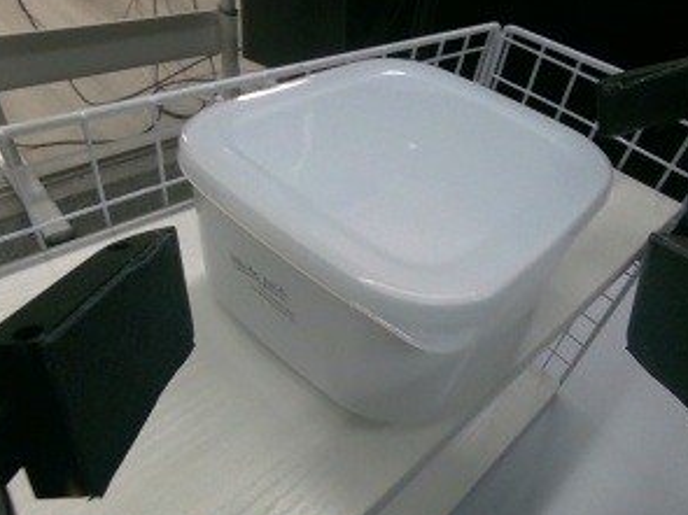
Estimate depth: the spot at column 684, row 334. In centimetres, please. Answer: It's about 7.9 cm away.
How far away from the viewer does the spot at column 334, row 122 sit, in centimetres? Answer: Estimated at 19.0 cm.
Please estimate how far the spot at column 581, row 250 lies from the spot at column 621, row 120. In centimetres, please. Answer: 6.4 cm or so.
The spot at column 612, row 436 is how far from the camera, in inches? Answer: It's roughly 15.4 in from the lens.
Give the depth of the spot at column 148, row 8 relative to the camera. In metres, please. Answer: That's 2.444 m.
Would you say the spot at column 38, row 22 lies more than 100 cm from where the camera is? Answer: Yes.
